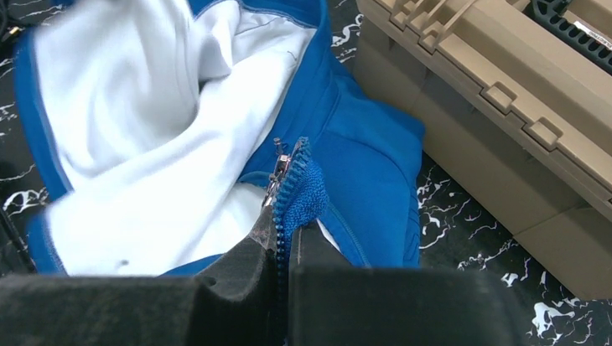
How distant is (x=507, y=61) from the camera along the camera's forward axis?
1.048 ft

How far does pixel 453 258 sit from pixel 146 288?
0.462 m

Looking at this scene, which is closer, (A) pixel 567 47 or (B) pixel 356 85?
(A) pixel 567 47

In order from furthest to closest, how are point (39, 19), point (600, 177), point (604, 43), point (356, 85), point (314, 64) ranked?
point (39, 19) > point (356, 85) > point (314, 64) > point (604, 43) > point (600, 177)

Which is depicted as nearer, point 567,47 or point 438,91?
point 567,47

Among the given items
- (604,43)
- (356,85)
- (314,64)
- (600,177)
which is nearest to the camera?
(600,177)

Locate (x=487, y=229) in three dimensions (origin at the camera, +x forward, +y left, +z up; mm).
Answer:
(463, -233, -72)

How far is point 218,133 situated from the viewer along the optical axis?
0.401 m

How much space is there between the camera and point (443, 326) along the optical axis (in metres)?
0.031

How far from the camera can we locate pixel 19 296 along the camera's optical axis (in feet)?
0.107

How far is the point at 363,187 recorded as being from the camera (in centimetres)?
37.4

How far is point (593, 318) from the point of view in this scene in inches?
16.67

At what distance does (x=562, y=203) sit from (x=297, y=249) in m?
0.373

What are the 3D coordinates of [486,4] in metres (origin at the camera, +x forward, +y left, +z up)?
(0.326, -0.164, 0.153)

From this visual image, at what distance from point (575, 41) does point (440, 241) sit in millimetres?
253

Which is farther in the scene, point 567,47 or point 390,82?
point 390,82

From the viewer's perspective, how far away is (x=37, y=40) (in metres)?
0.355

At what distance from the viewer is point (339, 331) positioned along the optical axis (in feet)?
0.103

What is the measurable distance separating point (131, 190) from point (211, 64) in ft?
0.547

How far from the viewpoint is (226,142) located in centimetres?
40.3

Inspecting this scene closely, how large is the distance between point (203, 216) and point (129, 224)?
0.075 m

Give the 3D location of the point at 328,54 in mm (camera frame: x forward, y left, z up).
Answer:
(457, -28, 150)

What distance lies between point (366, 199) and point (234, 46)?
26.4cm
